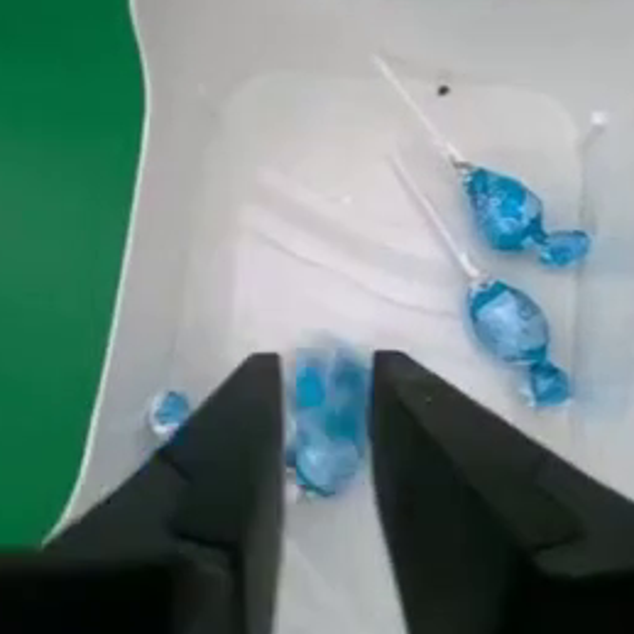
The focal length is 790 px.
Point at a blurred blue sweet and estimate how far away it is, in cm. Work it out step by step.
Pixel: (326, 414)
Edge pixels: (328, 343), (328, 495)
Size in pixels = 495 - 343 = 152 px
Real size ≈ 4.6 cm
Depth = focal length × real size / size in pixels = 790 × 4.6 / 152 = 23.9 cm
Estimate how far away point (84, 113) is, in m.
0.29
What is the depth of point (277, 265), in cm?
25.6
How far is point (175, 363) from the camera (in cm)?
25.3
